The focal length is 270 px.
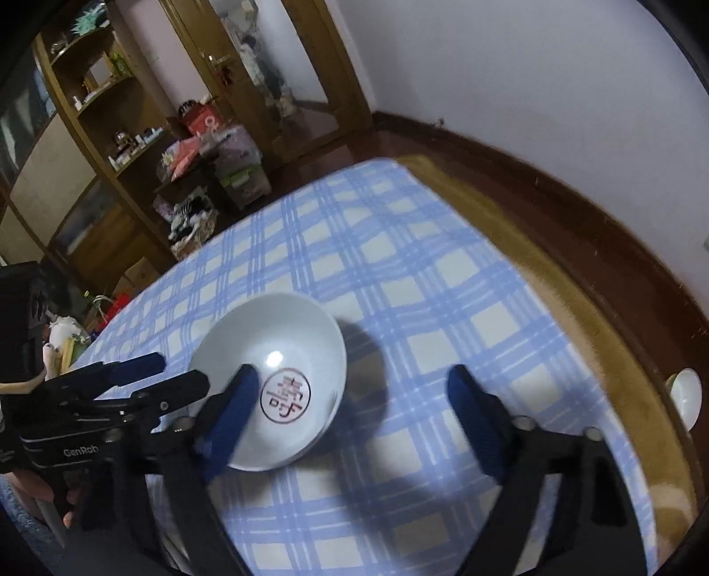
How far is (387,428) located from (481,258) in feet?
0.494

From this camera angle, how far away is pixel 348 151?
1558mm

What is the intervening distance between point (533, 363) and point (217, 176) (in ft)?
5.013

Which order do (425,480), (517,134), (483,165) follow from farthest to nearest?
1. (483,165)
2. (517,134)
3. (425,480)

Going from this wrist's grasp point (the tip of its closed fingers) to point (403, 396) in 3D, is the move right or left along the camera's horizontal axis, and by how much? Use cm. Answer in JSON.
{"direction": "right", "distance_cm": 3.0}

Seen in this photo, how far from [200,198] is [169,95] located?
78.9 centimetres

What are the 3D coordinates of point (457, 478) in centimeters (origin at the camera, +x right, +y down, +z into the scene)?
(5.7, 10.2, 11.8)

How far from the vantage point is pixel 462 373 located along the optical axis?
0.332 ft

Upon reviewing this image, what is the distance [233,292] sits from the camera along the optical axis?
276 mm

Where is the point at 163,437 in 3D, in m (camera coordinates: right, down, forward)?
(-0.059, 0.044, 0.060)

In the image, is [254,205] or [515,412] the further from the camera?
[254,205]

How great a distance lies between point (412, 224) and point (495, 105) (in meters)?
0.942

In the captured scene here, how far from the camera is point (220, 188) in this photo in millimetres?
1132

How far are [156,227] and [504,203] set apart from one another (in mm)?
1591

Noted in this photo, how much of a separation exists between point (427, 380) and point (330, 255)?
0.150 metres

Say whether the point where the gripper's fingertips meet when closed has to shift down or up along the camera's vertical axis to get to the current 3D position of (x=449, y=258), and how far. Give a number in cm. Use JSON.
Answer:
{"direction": "up", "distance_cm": 6.6}

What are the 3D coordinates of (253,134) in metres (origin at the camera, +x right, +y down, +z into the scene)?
(-0.659, -1.052, 1.491)

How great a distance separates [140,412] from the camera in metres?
0.092

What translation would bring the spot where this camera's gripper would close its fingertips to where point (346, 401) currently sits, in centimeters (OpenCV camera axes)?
(-0.6, 3.3, 3.9)

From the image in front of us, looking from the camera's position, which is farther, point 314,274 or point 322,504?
point 314,274

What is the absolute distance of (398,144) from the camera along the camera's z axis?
1.424 metres

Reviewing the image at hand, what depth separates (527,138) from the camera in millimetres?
719

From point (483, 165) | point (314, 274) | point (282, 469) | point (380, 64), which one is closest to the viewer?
point (282, 469)

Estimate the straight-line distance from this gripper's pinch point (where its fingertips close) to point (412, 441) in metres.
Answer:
0.060

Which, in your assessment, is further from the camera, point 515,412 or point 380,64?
point 380,64

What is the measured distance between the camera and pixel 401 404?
0.513 ft

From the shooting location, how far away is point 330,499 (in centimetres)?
12.9
